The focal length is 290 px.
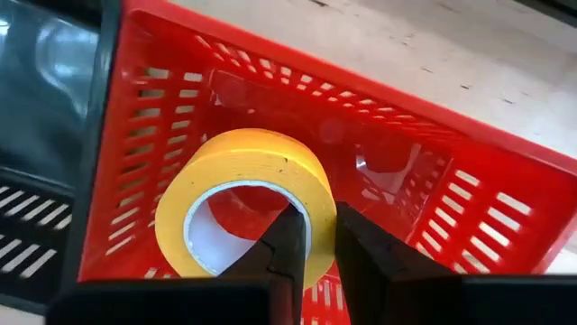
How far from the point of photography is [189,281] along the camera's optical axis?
3.6 centimetres

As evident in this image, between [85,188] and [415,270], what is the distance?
0.319ft

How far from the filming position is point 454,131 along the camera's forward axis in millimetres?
89

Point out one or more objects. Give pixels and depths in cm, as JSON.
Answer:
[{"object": "yellow tape", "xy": [243, 162], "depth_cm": 9.0}]

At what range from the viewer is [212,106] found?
13.9cm

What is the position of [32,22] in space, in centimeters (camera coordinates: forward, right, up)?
(12.8, -11.6, 6.2)

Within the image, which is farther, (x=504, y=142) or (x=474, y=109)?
(x=474, y=109)

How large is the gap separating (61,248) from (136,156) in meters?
0.06

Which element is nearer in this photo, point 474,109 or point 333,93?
point 333,93

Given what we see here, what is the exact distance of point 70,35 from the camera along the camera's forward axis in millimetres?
129

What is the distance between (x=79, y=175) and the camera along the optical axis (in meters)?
0.09

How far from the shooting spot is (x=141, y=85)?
9.4 cm

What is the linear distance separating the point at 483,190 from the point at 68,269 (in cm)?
16.1

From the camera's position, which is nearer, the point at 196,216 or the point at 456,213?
the point at 196,216

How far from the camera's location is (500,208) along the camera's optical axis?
0.370 ft

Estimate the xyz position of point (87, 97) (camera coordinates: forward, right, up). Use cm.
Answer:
(13.6, -9.7, 3.0)

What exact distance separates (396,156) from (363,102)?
5.3 centimetres

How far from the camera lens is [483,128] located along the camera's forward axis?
0.08 meters
